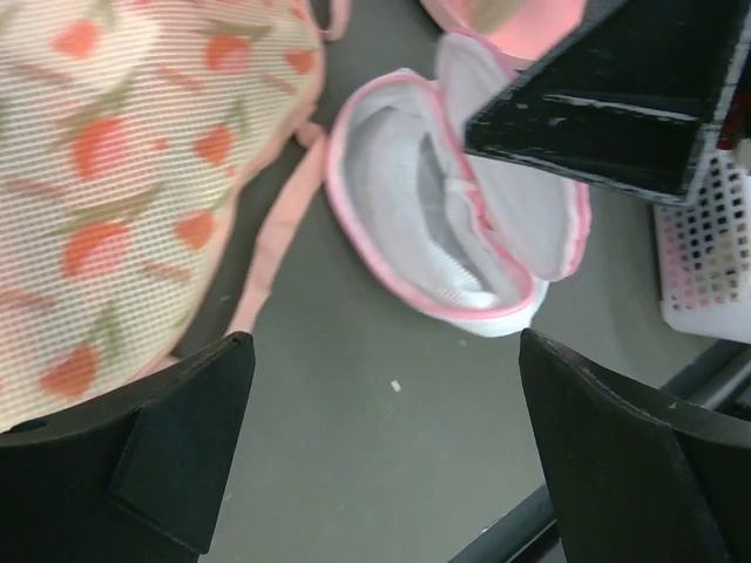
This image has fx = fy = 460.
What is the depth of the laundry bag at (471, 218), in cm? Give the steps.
True size ≈ 17.8 cm
Endpoints: (380, 77), (533, 314)
Size in pixels = sqrt((533 - 380)^2 + (314 - 77)^2) = 282 px
Depth = focal length * true size / size in pixels = 460 * 17.8 / 282 = 29.0 cm
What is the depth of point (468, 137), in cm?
16.8
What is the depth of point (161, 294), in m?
0.210
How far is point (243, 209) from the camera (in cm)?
28.0
